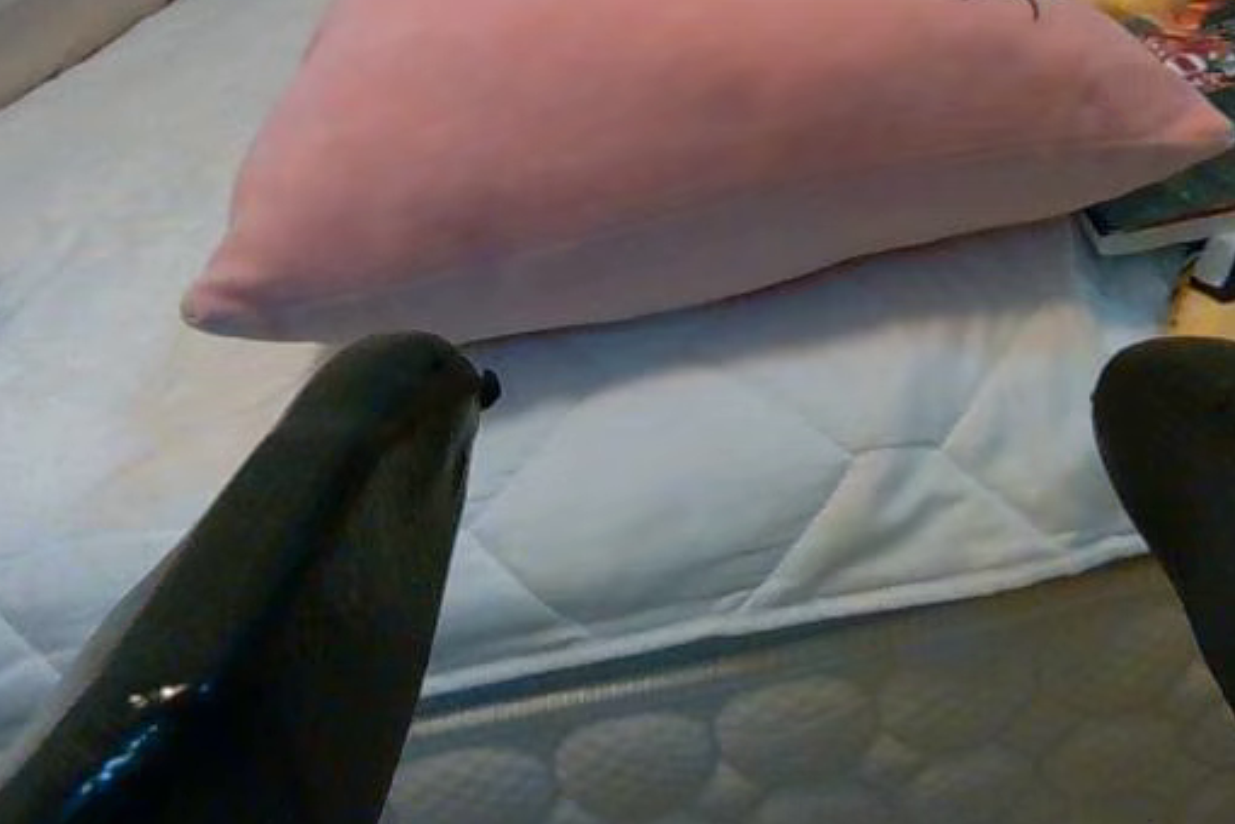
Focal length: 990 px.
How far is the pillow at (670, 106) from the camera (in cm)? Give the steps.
True span: about 31.8 cm
Opposite edges: (241, 178), (1122, 31)
Apparent span = sqrt((1122 - 241)^2 + (178 - 31)^2) = 893 px
Distance = focal length * true span / apparent span = 990 * 31.8 / 893 = 35.3 cm
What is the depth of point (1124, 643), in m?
0.360
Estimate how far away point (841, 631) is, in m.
0.348
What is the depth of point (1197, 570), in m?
0.088
